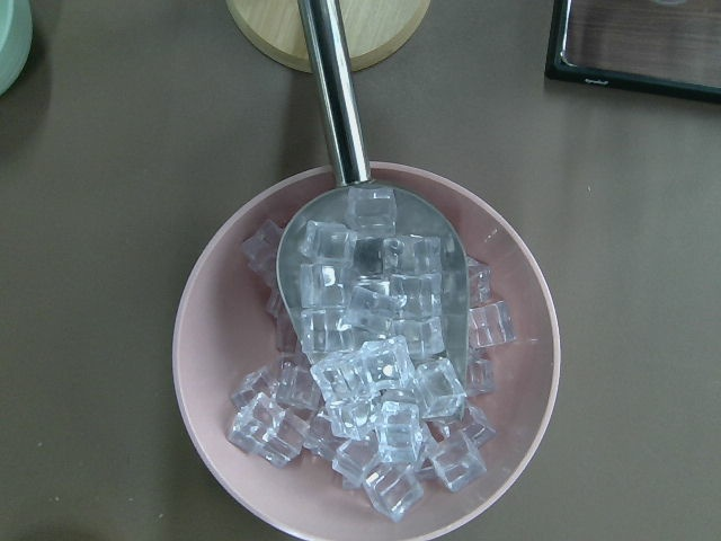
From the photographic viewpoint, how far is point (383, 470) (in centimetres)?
28.8

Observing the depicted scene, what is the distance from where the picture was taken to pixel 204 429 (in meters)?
0.275

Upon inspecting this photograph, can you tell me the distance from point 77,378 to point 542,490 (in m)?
0.334

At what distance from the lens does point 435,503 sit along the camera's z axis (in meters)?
0.286

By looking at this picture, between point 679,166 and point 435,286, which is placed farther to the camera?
point 679,166

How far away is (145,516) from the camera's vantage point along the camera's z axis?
1.184 feet

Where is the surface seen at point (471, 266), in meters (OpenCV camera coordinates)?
(0.066, -0.001, 0.315)

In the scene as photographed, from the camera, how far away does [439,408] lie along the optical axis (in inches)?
10.82

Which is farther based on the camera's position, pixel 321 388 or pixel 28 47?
pixel 28 47

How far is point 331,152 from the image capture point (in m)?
0.250

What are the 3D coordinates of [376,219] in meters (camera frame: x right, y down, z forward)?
(0.008, -0.026, 0.274)

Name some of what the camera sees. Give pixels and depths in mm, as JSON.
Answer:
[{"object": "steel scoop", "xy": [335, 89], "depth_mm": 240}, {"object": "ice cubes", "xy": [376, 372], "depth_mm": 276}]

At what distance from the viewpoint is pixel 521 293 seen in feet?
0.975

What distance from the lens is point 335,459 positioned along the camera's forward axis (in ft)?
0.960

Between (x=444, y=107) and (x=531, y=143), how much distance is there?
6.7cm

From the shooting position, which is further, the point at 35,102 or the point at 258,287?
the point at 35,102

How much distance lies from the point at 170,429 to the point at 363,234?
0.205 metres

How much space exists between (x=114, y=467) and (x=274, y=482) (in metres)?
0.143
